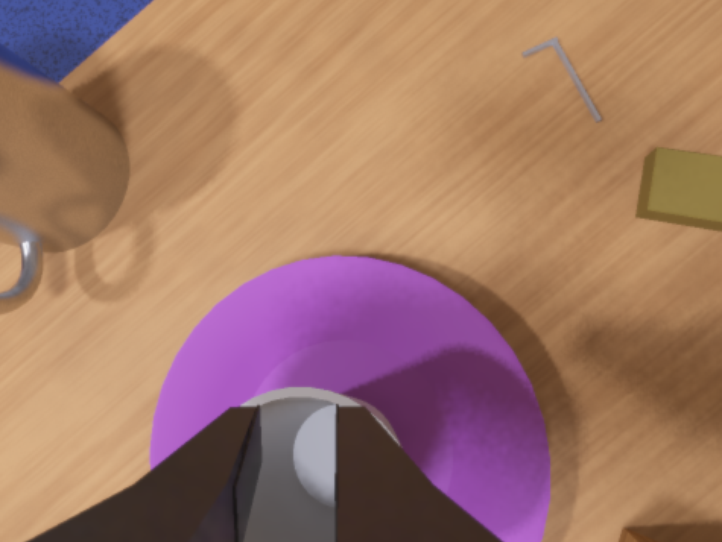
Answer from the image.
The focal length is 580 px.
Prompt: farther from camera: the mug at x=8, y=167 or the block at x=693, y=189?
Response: The farther one is the block.

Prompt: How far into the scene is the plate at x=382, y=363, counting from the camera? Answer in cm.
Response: 27 cm, roughly.

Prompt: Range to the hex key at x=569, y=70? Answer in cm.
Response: It's roughly 28 cm from the lens.

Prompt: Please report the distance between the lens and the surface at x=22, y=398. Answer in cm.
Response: The depth is 30 cm.

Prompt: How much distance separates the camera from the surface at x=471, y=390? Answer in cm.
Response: Approximately 26 cm.

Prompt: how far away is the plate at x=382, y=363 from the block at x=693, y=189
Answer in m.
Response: The distance is about 0.15 m.

